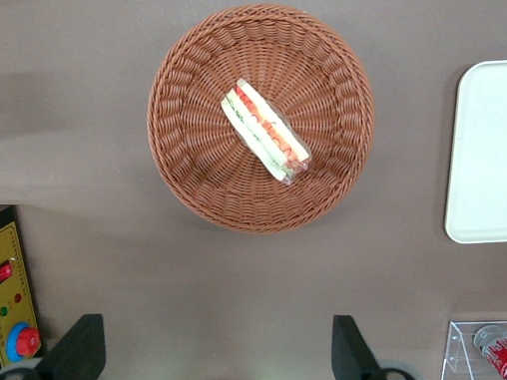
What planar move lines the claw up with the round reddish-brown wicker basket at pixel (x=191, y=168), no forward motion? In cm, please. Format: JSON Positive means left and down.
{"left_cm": 7.0, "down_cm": -2.8}

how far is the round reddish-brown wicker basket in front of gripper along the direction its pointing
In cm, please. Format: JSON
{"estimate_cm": 40.0}

